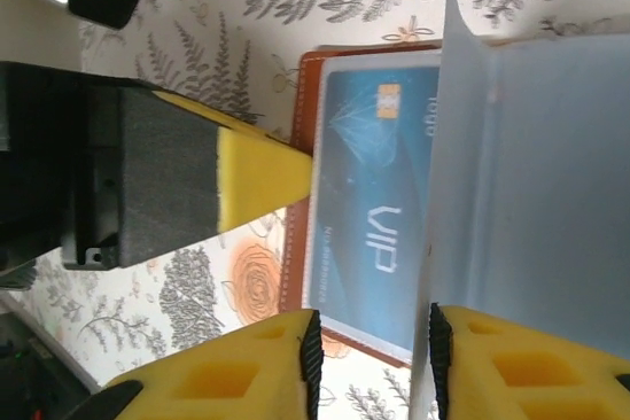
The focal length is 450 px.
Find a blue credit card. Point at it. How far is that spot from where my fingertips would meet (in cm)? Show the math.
Where the fingertips would meet: at (376, 327), depth ≈ 9.3 cm
Blue credit card: at (379, 111), depth ≈ 14.4 cm
Forward = object depth − fingertip depth = 14.4 − 9.3 = 5.1 cm
Right of the fingertips ≈ 0.2 cm
Down from the fingertips ≈ -5.0 cm
Total distance = √(forward² + right² + down²) = √(5.1² + 0.2² + (-5.0)²) = 7.1 cm
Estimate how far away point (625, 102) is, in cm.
10.5
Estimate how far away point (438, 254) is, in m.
0.113
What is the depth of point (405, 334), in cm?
13.5
